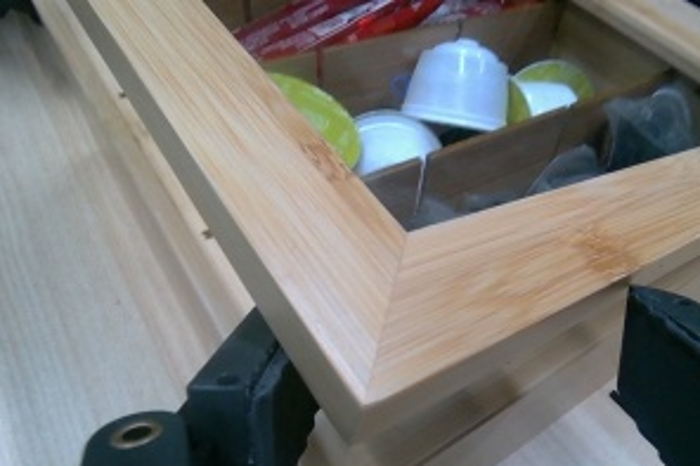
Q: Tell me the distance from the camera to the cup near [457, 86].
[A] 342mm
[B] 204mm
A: B
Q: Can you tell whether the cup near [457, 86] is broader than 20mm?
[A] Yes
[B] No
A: A
